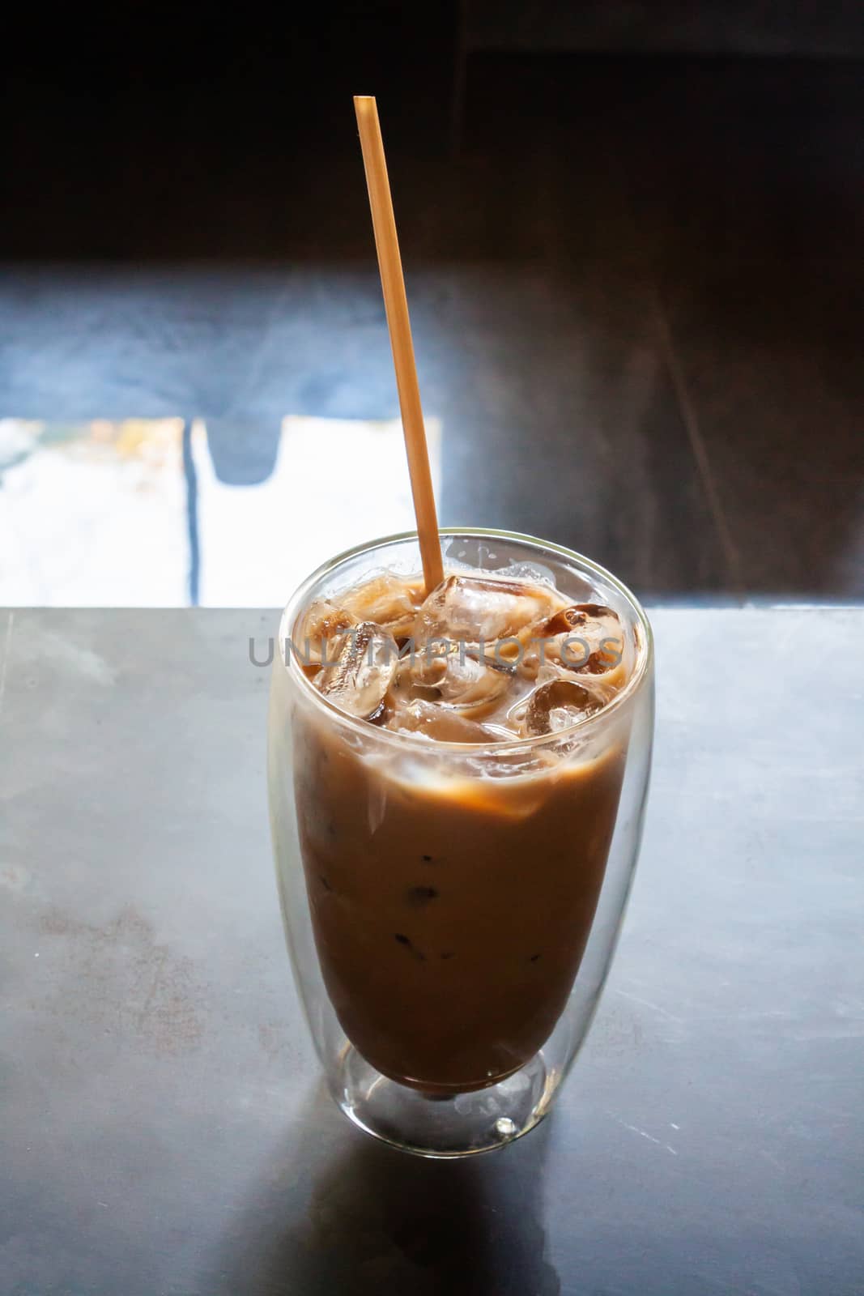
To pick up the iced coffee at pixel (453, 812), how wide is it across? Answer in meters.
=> 0.075 meters
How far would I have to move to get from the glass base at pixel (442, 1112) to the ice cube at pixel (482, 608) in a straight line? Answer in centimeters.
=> 13.8 centimeters
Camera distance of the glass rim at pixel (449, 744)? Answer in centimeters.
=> 41.6 centimeters
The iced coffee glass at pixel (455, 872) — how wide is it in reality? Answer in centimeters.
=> 8.4 centimeters
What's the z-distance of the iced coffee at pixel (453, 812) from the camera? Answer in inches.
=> 16.6 inches
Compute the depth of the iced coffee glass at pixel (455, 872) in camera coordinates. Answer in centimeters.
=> 43.3 centimeters
